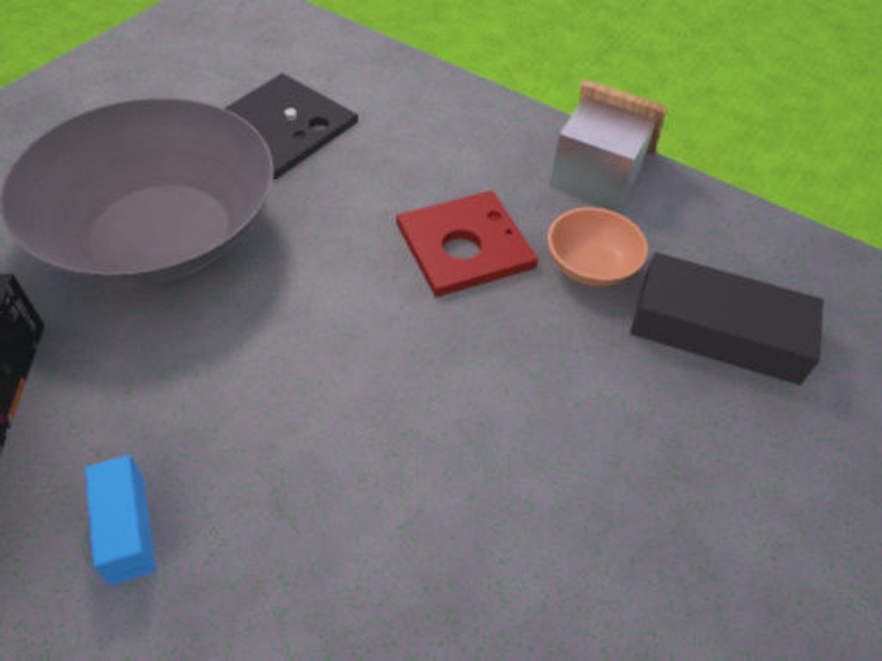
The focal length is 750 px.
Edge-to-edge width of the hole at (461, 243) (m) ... 0.035 metres
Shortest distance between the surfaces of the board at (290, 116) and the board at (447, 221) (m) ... 0.123 metres
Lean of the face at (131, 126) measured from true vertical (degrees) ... 33°
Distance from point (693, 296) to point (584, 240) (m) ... 0.117 metres
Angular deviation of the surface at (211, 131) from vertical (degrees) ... 33°
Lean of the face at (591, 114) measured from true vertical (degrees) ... 90°
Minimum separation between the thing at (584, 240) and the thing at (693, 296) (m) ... 0.004 metres
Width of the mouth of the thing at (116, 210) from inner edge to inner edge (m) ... 0.205 metres
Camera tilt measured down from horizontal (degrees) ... 53°
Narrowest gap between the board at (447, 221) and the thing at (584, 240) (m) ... 0.011 metres
